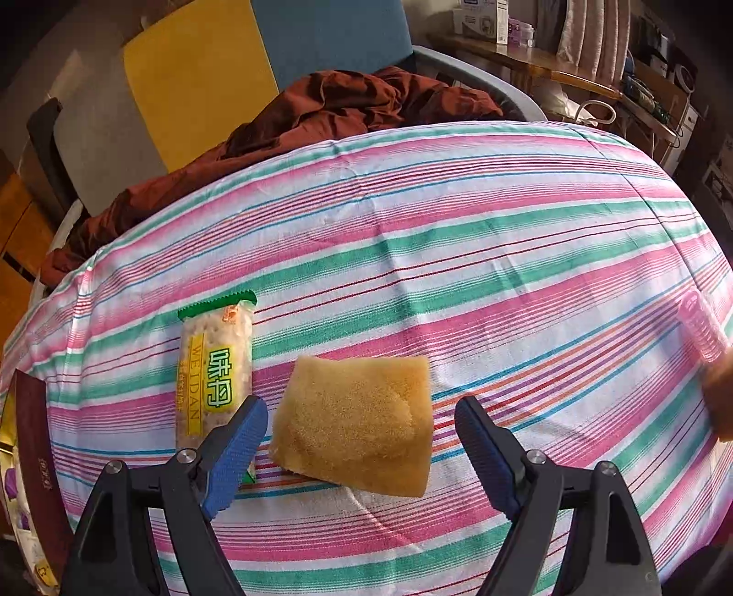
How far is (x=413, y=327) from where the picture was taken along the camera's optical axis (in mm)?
152

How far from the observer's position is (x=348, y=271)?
0.175m

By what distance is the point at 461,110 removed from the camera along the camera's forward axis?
12.96 inches

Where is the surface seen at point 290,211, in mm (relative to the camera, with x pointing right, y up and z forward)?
(-55, 86, 206)

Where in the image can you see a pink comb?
(701, 326)

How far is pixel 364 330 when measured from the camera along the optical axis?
0.157 meters

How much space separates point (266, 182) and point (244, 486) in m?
0.243

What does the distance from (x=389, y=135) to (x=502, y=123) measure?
0.150 metres

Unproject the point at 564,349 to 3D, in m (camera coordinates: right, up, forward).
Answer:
(0.120, -0.017, 0.134)

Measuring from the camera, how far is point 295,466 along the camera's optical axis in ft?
0.348

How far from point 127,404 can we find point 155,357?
46 mm

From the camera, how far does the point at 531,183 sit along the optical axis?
0.634ft

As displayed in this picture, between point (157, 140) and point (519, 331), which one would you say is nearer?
point (519, 331)

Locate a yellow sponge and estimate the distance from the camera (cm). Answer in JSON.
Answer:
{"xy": [358, 427], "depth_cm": 10.4}

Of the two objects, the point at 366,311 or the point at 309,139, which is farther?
the point at 309,139

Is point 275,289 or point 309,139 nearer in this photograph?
point 275,289

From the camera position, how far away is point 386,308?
16.1 centimetres

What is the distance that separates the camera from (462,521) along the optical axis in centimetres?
10.5

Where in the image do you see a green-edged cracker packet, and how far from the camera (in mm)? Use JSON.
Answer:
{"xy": [213, 367], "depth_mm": 136}

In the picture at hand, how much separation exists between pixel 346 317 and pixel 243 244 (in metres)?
0.105
